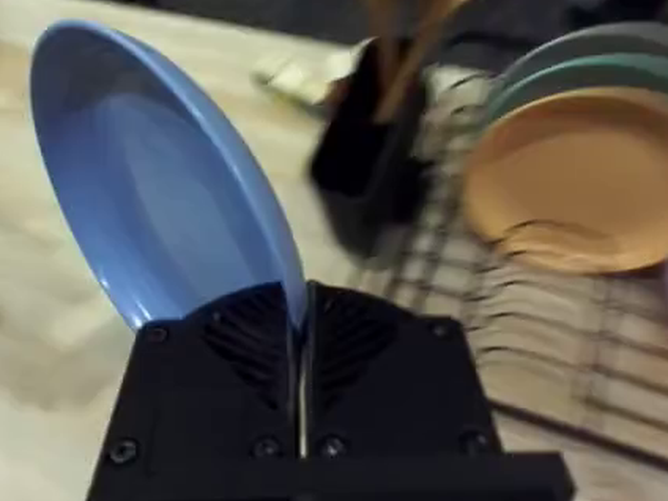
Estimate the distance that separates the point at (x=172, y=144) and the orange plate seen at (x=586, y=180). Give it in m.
I'd say 0.349 meters.

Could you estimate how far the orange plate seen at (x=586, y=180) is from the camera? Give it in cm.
The camera is 45.4 centimeters from the orange plate seen at (x=586, y=180).

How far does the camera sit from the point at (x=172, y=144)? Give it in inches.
Estimated at 8.5 inches.

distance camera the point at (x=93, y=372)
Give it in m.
Estimated at 0.506 meters.

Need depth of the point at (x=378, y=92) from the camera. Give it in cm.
About 48.5 centimeters from the camera.

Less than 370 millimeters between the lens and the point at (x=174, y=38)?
No.

